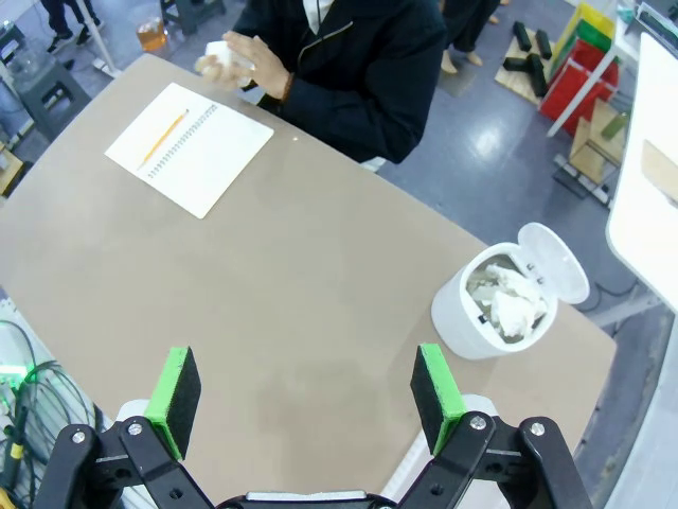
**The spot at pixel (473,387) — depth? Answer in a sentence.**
I'd estimate 0.55 m.

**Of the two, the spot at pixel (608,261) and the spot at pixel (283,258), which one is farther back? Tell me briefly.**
The spot at pixel (608,261).

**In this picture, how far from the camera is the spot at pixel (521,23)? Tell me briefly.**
Close to 2.03 m.

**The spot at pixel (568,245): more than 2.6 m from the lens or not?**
Nope.

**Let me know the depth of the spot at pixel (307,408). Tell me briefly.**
Roughly 0.53 m from the viewpoint.

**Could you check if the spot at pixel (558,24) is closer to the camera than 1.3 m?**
Nope.

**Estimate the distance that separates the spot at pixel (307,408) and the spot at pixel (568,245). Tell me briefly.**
1.64 m or so.

